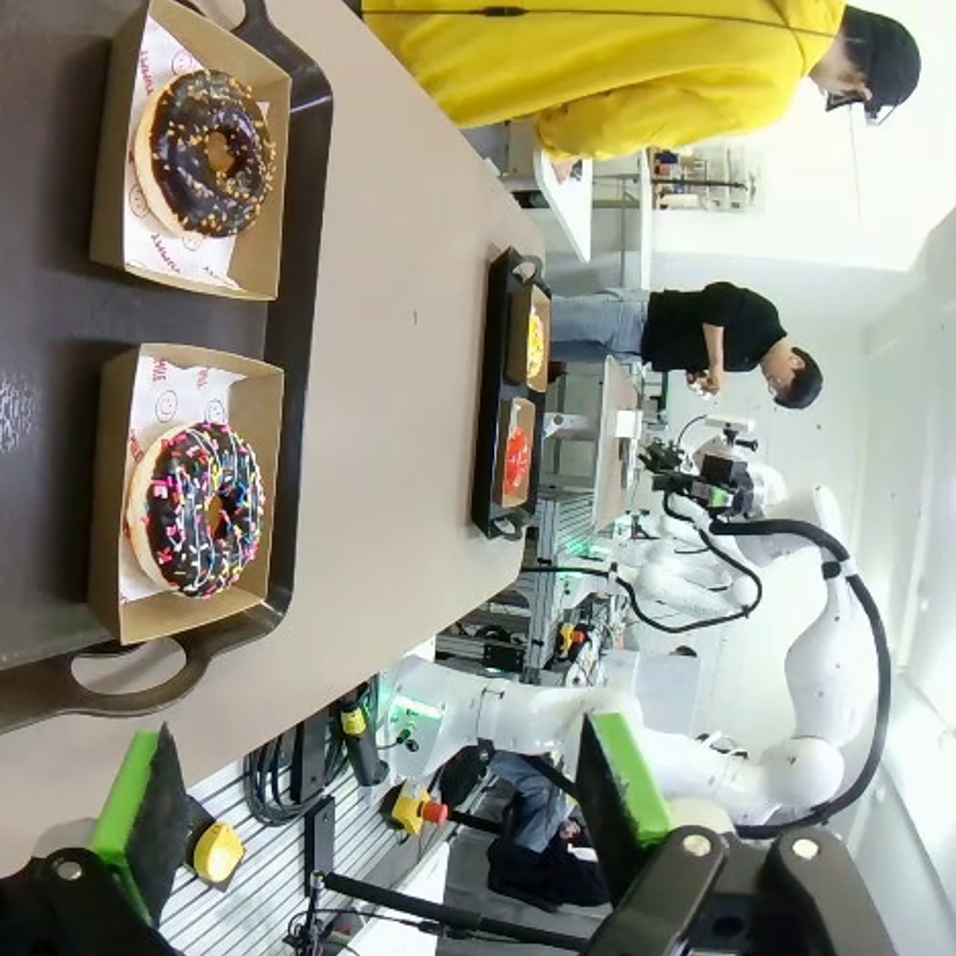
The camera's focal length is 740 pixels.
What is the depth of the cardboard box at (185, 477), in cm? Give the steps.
Physical size: about 15.1 cm
Edges: (173, 634), (195, 348)
Apparent size = sqrt((195 - 173)^2 + (634 - 348)^2) = 287 px
Distance from the camera = focal length * physical size / apparent size = 740 * 15.1 / 287 = 38.9 cm
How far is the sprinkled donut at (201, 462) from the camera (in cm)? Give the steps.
Physical size: about 8.7 cm
Edges: (195, 425), (195, 595)
Apparent size = 595 - 425 = 170 px
Distance from the camera = focal length * physical size / apparent size = 740 * 8.7 / 170 = 37.9 cm
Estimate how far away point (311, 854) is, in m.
0.95
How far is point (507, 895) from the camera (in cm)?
324.8
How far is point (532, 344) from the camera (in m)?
0.98
